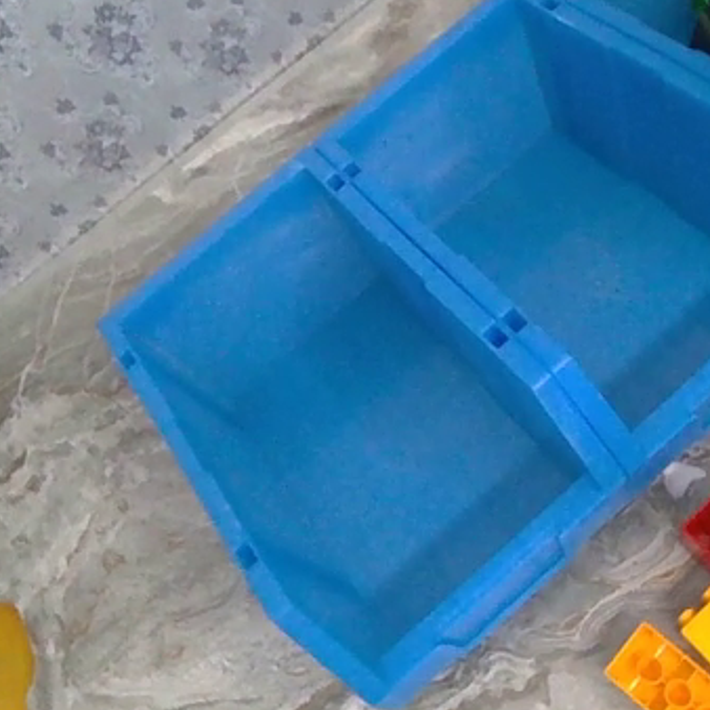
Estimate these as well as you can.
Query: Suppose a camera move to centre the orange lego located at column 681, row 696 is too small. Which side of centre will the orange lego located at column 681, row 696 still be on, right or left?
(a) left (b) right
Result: (b) right
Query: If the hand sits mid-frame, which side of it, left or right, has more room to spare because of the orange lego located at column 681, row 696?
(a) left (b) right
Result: (a) left
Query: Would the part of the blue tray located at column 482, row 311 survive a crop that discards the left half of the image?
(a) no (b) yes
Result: (b) yes
